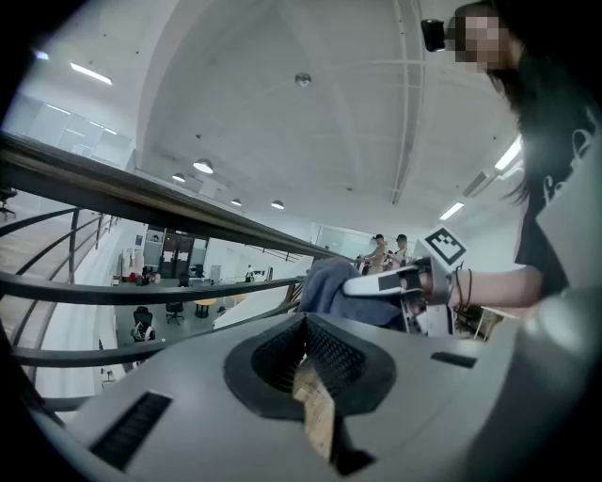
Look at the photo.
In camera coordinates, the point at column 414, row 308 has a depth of 16 cm.
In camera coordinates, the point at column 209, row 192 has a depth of 579 cm.
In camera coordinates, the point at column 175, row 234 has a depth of 610 cm.
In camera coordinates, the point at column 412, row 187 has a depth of 379 cm.
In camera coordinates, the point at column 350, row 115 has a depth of 236 cm.
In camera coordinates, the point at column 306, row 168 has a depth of 447 cm.
